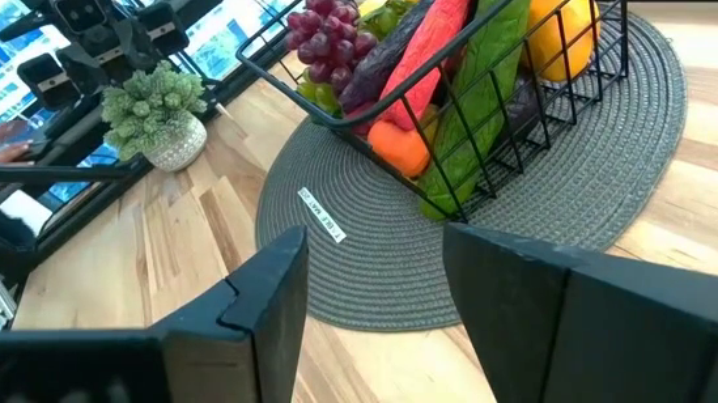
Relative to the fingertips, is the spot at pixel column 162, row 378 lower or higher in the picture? Lower
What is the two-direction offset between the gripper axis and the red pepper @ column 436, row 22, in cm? Right by 4.5 cm / up by 4.9 cm
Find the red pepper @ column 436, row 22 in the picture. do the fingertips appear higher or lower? Lower
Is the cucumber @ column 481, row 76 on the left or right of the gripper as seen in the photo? Right
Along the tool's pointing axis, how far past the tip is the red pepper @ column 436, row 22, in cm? 16.2 cm
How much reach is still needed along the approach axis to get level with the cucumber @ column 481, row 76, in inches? 5.5 in
